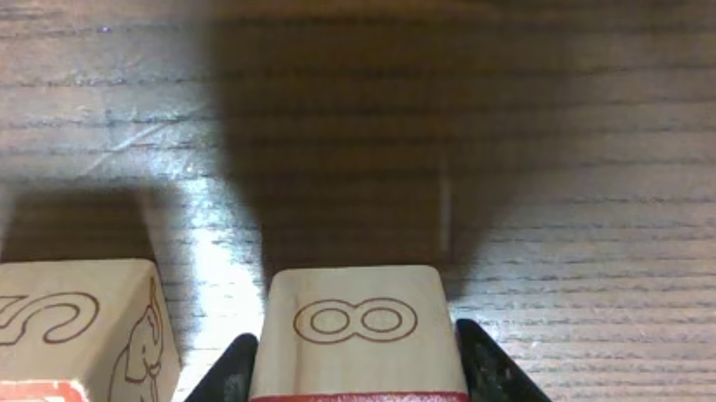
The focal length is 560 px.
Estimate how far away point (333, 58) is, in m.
0.087
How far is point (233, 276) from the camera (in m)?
0.103
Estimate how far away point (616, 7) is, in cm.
8.3
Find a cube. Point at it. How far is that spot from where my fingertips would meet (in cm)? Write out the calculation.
Where the fingertips would meet: pixel (341, 377), depth ≈ 9.5 cm
Cube: pixel (358, 399), depth ≈ 7.4 cm
Ahead = object depth - fingertip depth = 7.4 - 9.5 = -2.1 cm
Right of the fingertips ≈ 0.2 cm
Down from the fingertips ≈ -0.5 cm
Straight-line distance = sqrt(ahead^2 + right^2 + down^2) = sqrt((-2.1)^2 + 0.2^2 + (-0.5)^2) = 2.2 cm
